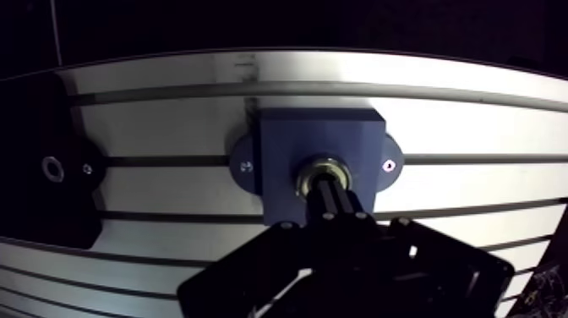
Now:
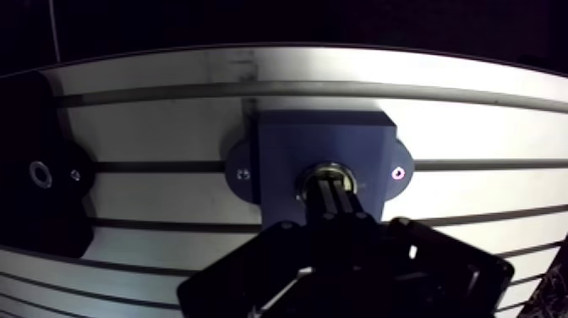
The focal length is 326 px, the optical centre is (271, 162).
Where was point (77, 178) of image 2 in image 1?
[88, 172]
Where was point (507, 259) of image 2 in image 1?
[497, 251]
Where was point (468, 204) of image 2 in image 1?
[457, 196]
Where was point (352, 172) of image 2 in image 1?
[348, 167]
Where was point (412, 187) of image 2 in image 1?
[402, 179]
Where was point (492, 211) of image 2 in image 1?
[480, 203]
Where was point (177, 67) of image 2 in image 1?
[185, 68]
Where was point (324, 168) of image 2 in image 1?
[322, 163]
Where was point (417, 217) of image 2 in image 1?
[409, 209]
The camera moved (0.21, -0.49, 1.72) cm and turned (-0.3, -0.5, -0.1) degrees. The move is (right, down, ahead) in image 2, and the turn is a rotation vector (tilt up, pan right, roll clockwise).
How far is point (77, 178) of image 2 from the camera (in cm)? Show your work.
Match in image 1: (88, 172)
Lens distortion: too large to triangulate
Estimated depth ≈ 20.0 cm
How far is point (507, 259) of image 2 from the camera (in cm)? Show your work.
Match in image 1: (497, 251)
Lens distortion: too large to triangulate
Estimated depth ≈ 24.9 cm
